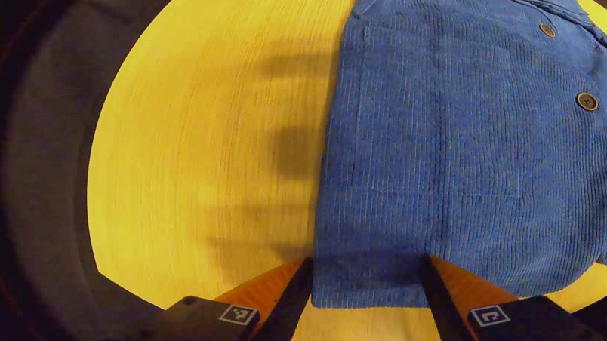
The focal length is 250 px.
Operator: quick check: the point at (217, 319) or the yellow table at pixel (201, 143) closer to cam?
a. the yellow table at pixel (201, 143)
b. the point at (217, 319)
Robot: b. the point at (217, 319)
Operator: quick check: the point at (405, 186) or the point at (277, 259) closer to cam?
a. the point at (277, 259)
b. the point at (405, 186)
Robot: b. the point at (405, 186)
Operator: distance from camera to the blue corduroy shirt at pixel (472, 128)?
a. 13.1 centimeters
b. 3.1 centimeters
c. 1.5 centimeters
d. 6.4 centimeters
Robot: a. 13.1 centimeters
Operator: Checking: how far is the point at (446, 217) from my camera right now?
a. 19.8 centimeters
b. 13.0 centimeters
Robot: b. 13.0 centimeters
